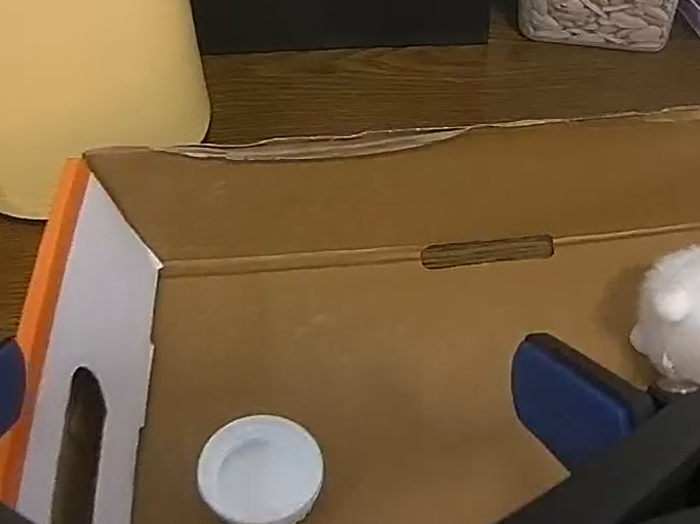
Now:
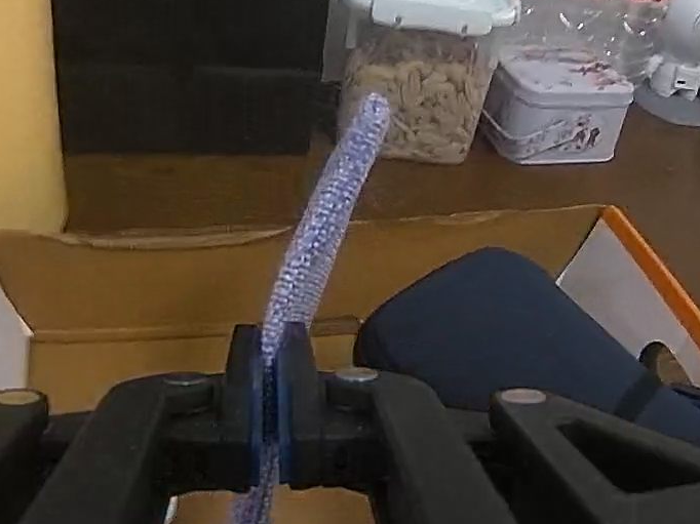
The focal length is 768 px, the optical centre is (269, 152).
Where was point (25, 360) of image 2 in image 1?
[153, 297]
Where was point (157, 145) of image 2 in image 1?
[314, 39]
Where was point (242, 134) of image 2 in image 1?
[410, 23]
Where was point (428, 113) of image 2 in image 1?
out of view
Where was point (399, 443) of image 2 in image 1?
on the gripper
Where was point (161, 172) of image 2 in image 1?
[319, 70]
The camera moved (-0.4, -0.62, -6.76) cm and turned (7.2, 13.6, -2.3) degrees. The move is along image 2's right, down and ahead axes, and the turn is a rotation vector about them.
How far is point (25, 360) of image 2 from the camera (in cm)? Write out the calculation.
Same point in image 1: (153, 297)
Lens distortion: too large to triangulate
Depth ~ 35.2 cm
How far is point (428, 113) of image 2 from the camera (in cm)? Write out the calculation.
Same point in image 1: out of view, so can't triangulate
Depth ~ 52.0 cm
